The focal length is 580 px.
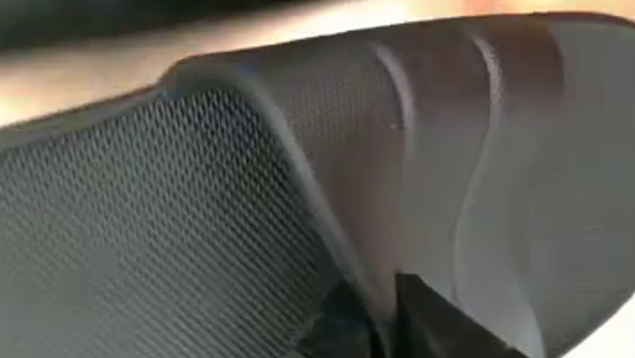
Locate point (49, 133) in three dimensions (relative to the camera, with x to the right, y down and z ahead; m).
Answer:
(-0.055, -0.009, 0.119)

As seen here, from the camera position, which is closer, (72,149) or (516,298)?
(72,149)

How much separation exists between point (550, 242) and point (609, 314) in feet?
0.12

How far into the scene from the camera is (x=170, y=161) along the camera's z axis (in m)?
0.12

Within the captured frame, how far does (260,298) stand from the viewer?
0.426 ft

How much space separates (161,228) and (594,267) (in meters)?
0.13

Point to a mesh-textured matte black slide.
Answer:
(283, 212)

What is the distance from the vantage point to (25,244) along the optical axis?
0.397 feet

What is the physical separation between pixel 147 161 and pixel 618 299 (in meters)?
0.14

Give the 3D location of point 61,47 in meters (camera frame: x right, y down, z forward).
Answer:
(-0.059, -0.030, 0.134)

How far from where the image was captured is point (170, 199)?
124 millimetres

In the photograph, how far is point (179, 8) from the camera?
0.14 metres

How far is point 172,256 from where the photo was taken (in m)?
0.13

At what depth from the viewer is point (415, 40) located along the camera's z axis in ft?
0.43

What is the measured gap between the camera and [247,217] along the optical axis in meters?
0.13

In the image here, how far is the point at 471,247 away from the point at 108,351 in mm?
90
